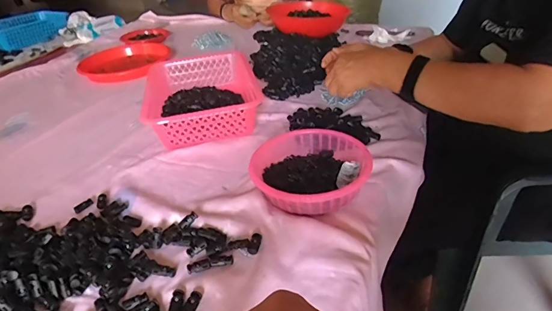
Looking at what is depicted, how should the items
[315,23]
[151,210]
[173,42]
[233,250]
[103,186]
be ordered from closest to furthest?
[233,250] → [151,210] → [103,186] → [315,23] → [173,42]

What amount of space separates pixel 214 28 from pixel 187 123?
709mm

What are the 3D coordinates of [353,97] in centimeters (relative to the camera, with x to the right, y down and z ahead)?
(15.9, -11.8, 78.6)

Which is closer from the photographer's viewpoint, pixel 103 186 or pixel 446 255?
pixel 103 186

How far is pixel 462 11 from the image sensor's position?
0.784 m

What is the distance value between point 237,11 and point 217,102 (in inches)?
23.15

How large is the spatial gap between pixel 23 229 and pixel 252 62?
0.635 metres

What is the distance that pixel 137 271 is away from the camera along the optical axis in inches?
17.91

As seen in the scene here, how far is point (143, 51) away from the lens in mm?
1077

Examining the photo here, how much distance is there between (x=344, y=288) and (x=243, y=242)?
133mm

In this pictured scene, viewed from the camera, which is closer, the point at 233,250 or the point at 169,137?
the point at 233,250

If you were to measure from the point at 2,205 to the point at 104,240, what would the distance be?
22.0 centimetres

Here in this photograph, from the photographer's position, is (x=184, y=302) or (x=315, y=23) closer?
(x=184, y=302)

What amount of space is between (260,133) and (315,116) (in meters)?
0.105

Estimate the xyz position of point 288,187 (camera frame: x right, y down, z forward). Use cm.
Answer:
(1.8, 4.4, 52.9)

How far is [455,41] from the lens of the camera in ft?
2.755

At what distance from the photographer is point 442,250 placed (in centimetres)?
67.2

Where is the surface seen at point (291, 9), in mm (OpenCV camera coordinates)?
(44, -422, 1116)

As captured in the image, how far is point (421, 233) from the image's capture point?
0.679 m

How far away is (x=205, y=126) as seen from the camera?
667 mm

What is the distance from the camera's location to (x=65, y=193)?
1.948ft

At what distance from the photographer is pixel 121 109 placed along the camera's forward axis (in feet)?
2.715

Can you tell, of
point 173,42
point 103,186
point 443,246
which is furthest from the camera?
point 173,42
